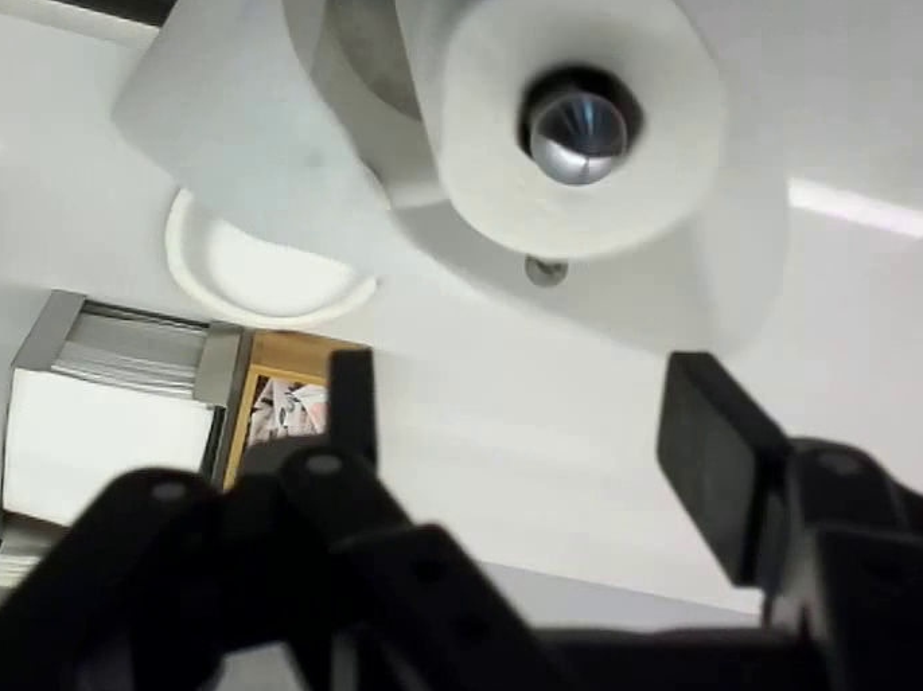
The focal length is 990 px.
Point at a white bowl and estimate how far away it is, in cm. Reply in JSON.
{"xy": [264, 266], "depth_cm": 66.4}
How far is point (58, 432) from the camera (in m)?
0.640
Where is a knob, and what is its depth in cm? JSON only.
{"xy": [579, 140], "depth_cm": 32.6}
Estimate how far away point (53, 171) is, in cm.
66.8
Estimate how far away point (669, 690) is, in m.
0.089
